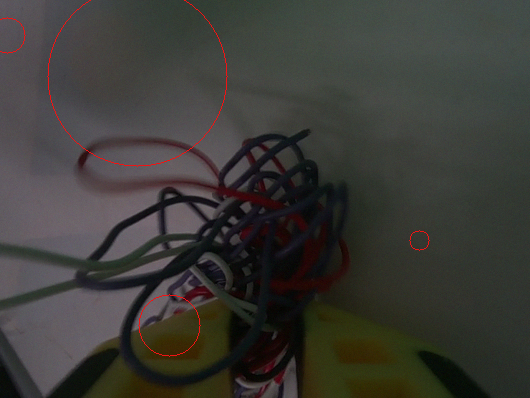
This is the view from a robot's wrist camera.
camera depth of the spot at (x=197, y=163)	13.3 cm
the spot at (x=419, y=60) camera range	8.3 cm
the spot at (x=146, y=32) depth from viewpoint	15.1 cm
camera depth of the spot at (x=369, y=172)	9.2 cm
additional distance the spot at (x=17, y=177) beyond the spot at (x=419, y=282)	17.1 cm
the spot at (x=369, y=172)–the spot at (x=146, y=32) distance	12.4 cm
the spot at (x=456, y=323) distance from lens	8.0 cm
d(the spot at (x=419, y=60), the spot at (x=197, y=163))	8.6 cm
